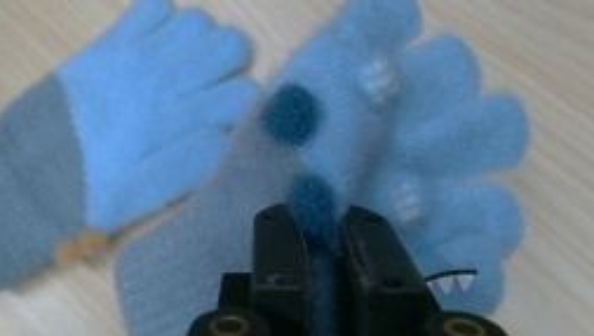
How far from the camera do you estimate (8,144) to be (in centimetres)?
18.6

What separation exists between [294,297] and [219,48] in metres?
0.166

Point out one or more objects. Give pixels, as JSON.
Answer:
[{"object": "held glove", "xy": [379, 160]}]

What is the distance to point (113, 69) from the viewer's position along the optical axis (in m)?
0.204

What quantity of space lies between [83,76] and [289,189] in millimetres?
147

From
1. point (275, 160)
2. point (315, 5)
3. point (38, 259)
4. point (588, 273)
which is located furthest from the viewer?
point (315, 5)

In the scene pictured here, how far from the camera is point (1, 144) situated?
18.5 cm

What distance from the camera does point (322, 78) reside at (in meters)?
0.093

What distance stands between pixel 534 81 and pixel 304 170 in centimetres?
17.1

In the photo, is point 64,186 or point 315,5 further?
point 315,5

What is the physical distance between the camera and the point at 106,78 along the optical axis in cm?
20.2

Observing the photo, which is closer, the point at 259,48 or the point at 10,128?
the point at 10,128

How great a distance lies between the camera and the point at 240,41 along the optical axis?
0.215 metres

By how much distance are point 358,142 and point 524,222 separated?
0.457 ft

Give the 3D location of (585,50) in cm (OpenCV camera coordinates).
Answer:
(12.2, -4.9, 22.9)

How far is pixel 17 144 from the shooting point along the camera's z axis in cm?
18.6

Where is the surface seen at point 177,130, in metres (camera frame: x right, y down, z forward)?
(-0.047, -0.015, 0.199)

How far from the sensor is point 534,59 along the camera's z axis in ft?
0.742
